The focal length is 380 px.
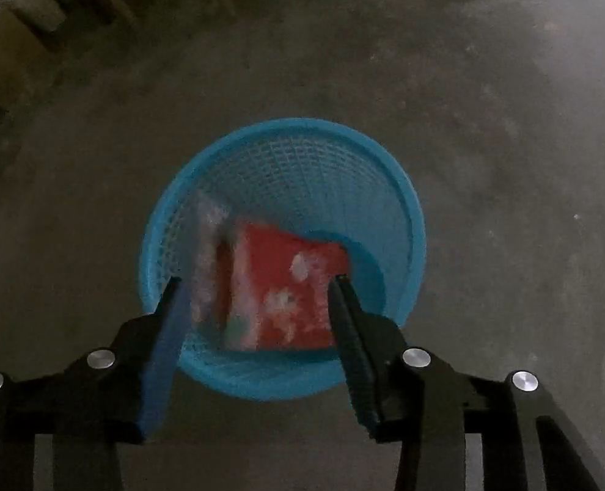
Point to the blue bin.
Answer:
[409,191]

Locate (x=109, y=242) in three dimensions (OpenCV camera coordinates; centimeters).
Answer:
(-36.8, 0.1, 66.0)

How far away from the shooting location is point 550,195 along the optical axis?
50.6 cm

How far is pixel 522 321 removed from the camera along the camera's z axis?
46.2cm

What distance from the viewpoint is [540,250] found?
19.12 inches

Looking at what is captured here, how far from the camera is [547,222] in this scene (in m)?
0.49

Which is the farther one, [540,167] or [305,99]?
[305,99]

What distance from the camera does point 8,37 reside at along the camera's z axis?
830 mm

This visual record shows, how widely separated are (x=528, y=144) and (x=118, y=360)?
0.66 metres

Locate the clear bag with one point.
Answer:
[206,264]

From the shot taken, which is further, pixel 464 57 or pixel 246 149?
pixel 464 57

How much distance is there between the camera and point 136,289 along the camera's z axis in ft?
2.01

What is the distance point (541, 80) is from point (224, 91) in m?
0.65

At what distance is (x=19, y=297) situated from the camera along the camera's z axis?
0.67 metres

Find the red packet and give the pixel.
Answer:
(280, 283)

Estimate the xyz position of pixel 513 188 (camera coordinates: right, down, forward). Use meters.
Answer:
(0.336, -0.078, 0.526)

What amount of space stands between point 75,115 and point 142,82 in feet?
0.73

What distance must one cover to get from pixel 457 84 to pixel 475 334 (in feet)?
1.43

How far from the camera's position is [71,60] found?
3.127 ft

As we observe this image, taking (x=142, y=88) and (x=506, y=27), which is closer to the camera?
(x=506, y=27)
